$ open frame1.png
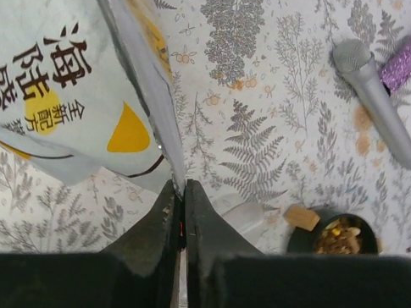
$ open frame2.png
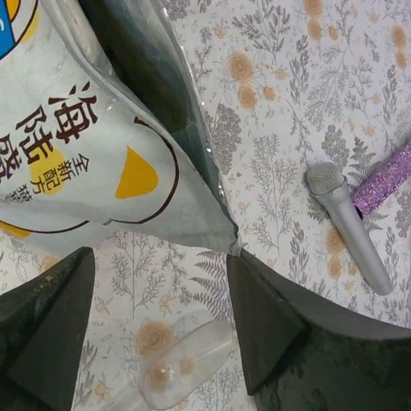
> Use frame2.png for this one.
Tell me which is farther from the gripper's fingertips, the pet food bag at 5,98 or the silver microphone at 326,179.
The silver microphone.
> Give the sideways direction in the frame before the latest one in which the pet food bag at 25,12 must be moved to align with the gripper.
Right.
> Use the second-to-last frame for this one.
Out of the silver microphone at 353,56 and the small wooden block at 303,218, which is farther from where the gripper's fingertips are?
The silver microphone.
